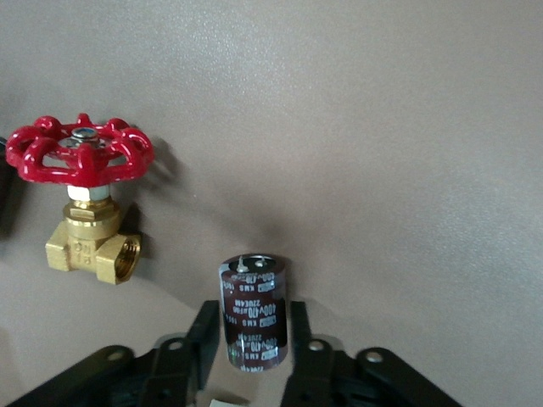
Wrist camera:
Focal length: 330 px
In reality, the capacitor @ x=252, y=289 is 2.9 cm wide.
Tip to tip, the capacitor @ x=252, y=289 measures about 5.3 cm.
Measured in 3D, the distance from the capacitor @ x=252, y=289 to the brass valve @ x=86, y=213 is 7.9 cm.
